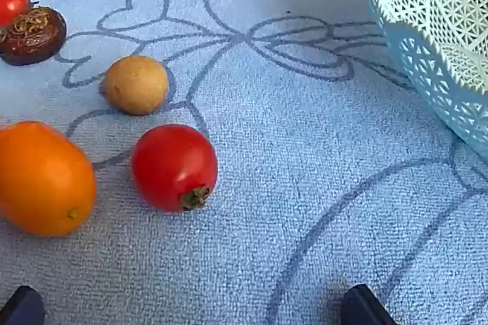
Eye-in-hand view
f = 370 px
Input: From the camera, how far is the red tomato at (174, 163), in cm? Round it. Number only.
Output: 11
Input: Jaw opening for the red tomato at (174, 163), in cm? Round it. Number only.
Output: 3
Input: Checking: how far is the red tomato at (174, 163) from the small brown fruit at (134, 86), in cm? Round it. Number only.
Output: 5
